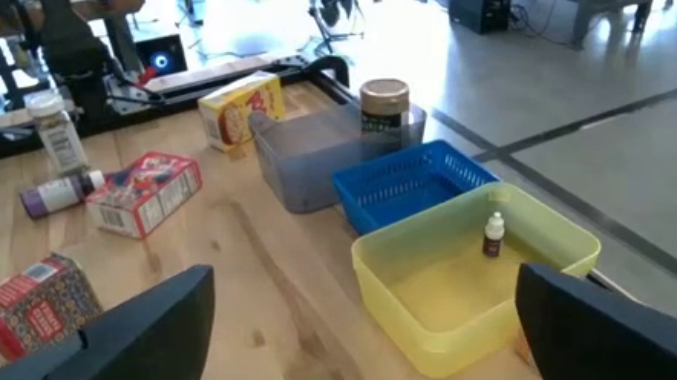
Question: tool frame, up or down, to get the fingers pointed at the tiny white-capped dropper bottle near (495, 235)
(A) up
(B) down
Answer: B

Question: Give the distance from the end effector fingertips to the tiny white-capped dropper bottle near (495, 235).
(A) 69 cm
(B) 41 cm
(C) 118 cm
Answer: B

